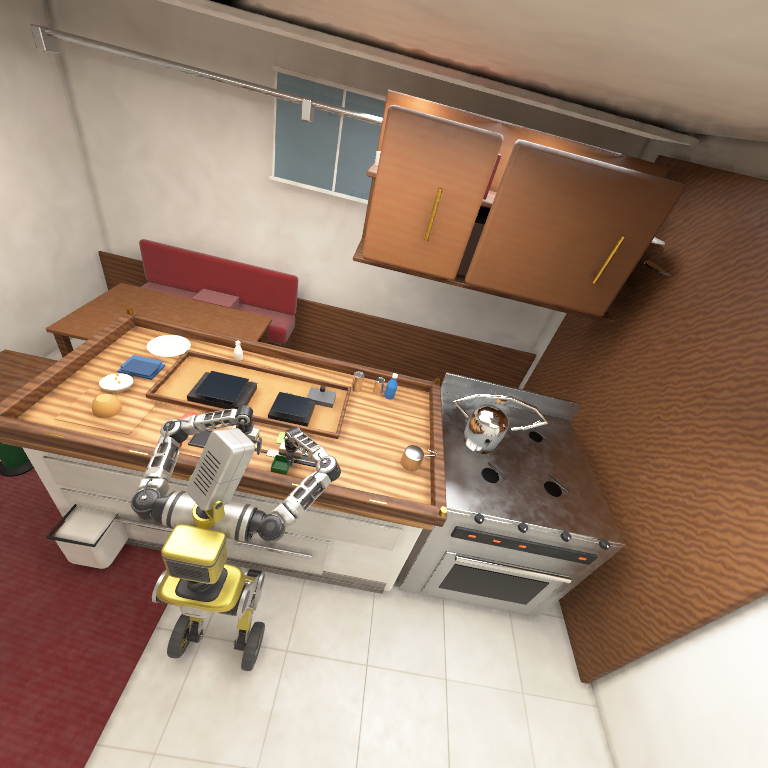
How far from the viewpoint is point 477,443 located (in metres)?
2.09

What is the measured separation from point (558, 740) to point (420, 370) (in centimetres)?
301.4

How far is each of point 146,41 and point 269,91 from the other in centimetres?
127.3

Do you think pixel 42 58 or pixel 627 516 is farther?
pixel 42 58

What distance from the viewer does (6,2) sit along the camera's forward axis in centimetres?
240.0

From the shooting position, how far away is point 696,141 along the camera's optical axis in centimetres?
226.0

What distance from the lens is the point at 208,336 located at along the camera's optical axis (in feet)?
7.93

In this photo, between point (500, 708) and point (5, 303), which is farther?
point (5, 303)

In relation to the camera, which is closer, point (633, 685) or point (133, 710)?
point (133, 710)

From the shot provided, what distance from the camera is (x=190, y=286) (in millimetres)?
3527

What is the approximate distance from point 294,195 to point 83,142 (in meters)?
1.82

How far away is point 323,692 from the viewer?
1916 millimetres

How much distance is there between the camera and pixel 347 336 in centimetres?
394.2

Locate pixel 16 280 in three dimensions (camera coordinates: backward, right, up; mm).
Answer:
(-2875, -2846, 802)

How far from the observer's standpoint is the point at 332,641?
82.54 inches

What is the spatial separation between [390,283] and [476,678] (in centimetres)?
313.0

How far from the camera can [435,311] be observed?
12.530ft

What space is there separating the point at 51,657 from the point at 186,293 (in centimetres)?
280.5

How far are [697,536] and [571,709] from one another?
4.122 ft

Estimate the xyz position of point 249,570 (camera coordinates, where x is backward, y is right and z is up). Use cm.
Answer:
(-183.2, -66.4, -92.0)

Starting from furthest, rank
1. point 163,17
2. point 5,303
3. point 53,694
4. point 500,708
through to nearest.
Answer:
1. point 5,303
2. point 163,17
3. point 500,708
4. point 53,694

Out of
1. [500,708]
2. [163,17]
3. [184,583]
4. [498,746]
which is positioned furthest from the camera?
[163,17]

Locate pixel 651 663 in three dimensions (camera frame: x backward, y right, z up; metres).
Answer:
(-1.861, 1.341, -1.401)
